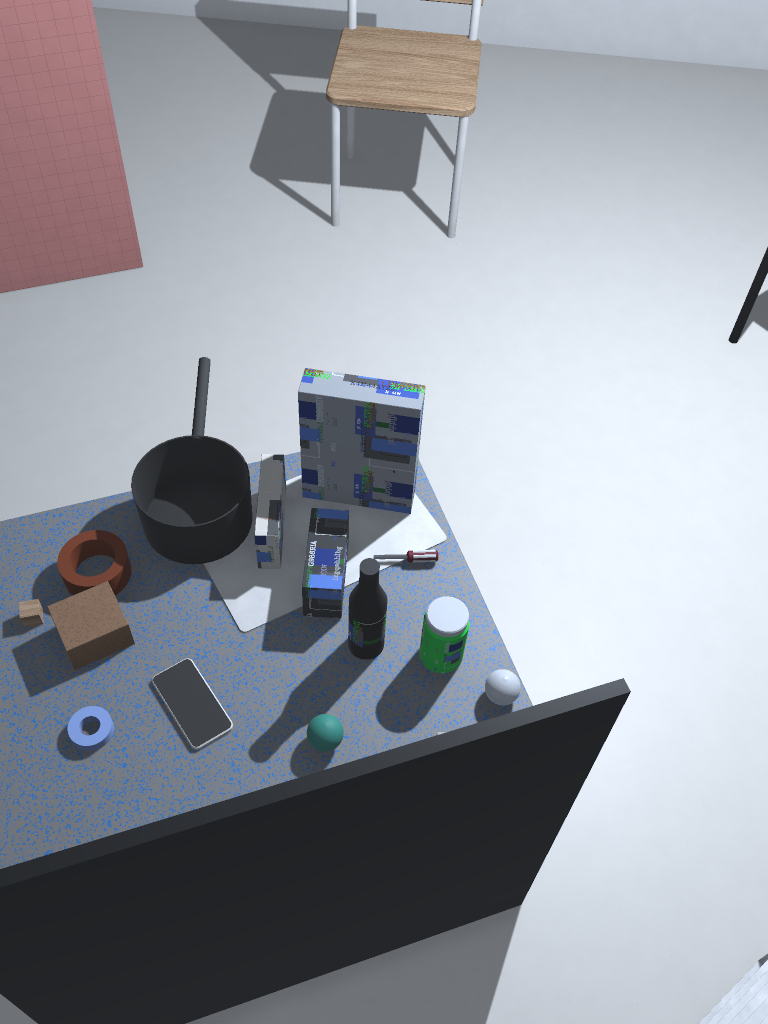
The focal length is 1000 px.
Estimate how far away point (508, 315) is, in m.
3.06
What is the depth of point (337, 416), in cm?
164.9
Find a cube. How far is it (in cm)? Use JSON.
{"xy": [31, 613], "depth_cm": 164.3}
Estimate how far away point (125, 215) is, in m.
2.96
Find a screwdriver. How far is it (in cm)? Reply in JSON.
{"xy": [413, 556], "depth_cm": 174.8}
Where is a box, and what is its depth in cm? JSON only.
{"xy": [270, 511], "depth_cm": 169.6}
